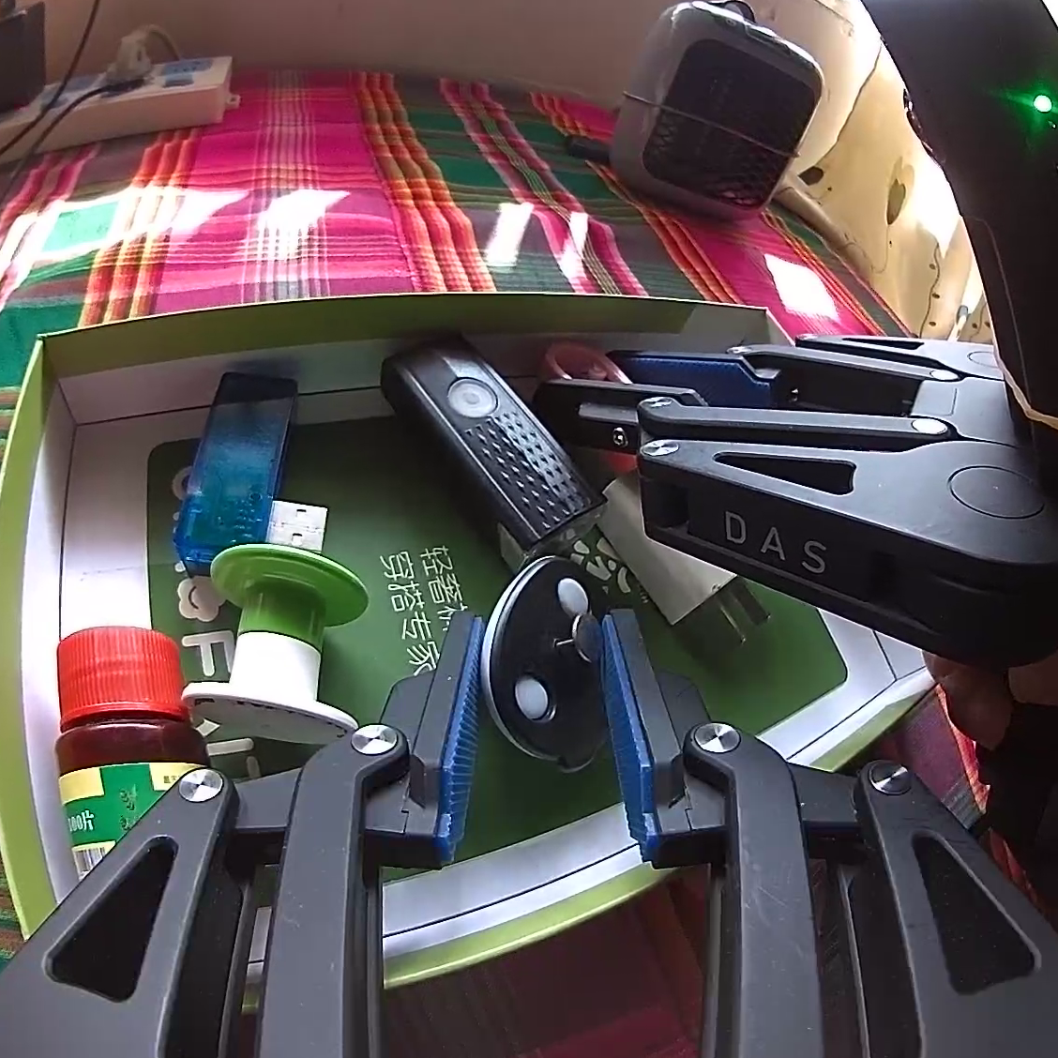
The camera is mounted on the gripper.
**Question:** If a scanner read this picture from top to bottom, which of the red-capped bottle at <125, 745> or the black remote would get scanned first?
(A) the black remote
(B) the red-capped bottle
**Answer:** A

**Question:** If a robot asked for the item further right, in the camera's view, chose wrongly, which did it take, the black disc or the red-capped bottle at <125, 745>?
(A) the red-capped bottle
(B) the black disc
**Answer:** A

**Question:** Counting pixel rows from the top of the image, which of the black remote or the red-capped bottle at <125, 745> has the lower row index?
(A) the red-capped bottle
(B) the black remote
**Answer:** B

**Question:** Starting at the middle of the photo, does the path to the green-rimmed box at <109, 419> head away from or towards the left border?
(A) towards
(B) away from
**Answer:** A

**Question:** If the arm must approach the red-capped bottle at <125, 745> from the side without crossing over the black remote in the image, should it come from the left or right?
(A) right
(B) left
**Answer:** B

